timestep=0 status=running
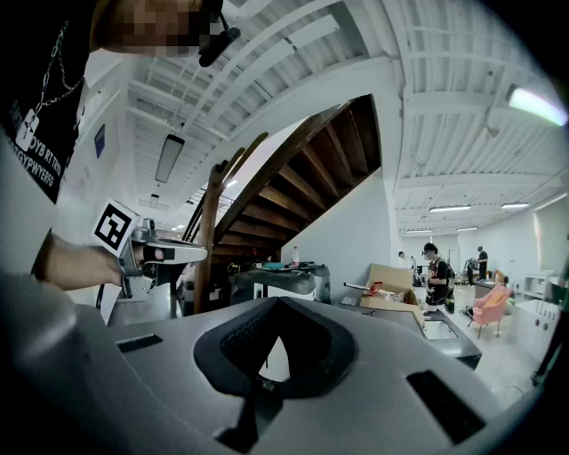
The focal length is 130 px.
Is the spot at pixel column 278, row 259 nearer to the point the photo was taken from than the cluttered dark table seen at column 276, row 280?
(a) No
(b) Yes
(a)
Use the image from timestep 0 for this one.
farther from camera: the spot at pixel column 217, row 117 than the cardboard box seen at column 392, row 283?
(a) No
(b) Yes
(a)
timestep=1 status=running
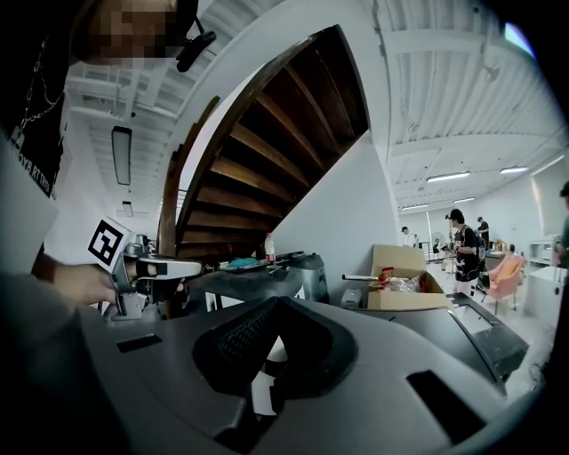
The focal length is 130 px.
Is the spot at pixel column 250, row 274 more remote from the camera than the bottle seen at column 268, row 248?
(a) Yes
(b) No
(b)
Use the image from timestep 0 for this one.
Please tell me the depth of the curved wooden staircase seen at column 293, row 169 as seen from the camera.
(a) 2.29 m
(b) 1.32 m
(b)
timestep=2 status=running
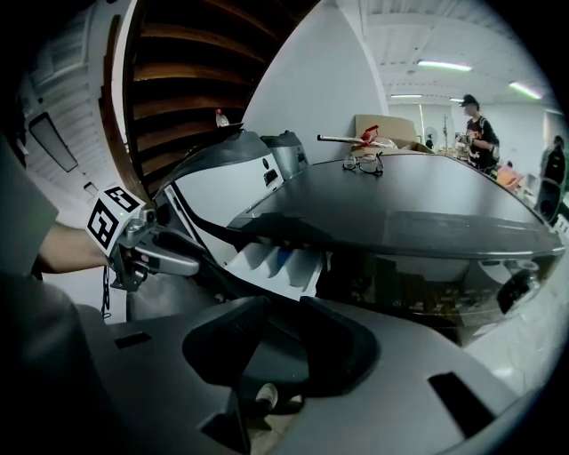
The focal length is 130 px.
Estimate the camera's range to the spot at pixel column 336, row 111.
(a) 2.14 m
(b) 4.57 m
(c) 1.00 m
(c)
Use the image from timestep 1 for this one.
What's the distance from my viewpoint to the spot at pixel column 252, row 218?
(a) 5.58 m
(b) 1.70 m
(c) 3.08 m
(b)
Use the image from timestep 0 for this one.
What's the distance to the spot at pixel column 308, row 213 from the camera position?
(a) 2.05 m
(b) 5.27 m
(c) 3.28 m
(a)
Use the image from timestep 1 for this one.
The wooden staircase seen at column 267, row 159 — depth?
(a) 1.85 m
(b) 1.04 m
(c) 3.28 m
(b)
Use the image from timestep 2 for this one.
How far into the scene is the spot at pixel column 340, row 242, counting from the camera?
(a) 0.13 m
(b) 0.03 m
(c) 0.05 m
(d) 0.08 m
(a)
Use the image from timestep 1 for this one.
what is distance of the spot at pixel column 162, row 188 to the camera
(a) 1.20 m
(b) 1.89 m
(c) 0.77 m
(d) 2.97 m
(b)
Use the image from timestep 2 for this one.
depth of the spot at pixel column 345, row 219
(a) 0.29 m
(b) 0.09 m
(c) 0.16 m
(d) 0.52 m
(c)
